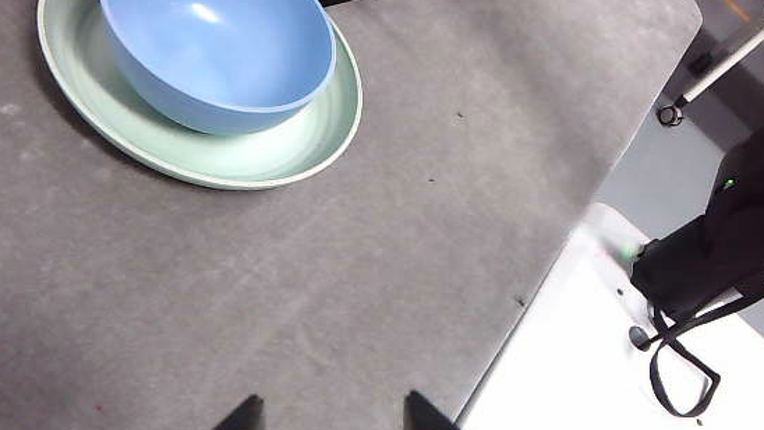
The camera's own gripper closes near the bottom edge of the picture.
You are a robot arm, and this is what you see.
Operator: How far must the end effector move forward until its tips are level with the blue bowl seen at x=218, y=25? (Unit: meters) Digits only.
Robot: 0.344
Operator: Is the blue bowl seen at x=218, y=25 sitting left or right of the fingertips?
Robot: left
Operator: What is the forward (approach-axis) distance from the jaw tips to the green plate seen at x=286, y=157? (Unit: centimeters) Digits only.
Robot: 29.6
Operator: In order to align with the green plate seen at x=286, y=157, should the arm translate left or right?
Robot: left
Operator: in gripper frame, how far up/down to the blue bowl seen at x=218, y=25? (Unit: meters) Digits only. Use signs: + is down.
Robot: -0.069
